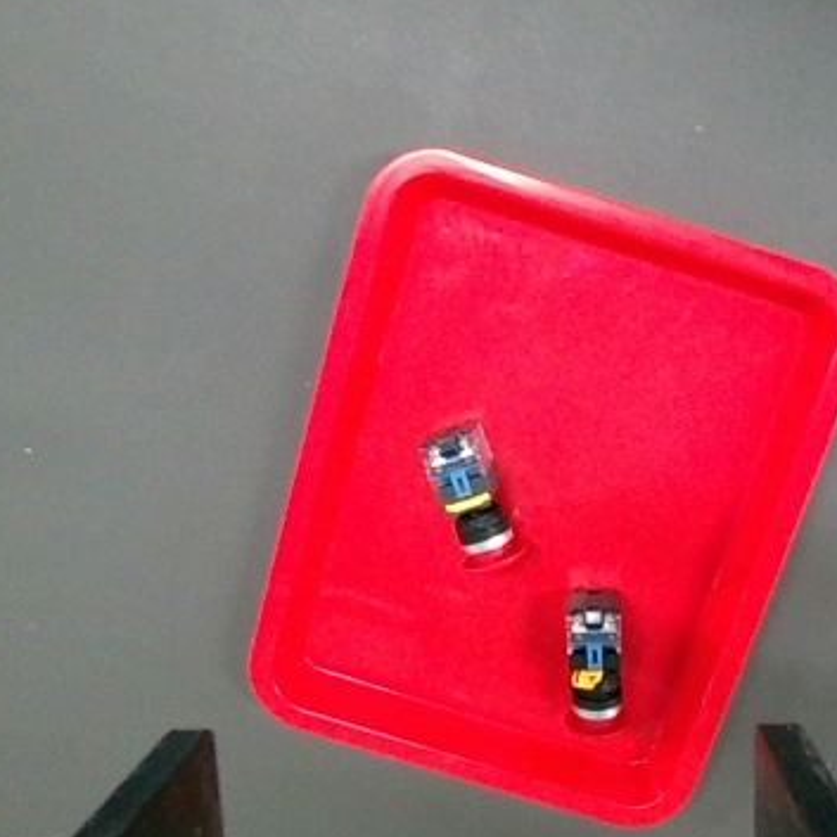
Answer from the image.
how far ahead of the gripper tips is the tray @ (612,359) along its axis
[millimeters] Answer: 345 millimeters
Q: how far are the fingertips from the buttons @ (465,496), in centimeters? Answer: 32.0 centimeters
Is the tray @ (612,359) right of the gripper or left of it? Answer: right
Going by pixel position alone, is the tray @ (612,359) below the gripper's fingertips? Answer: no
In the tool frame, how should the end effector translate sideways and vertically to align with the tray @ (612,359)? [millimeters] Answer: right 45 millimeters, up 76 millimeters
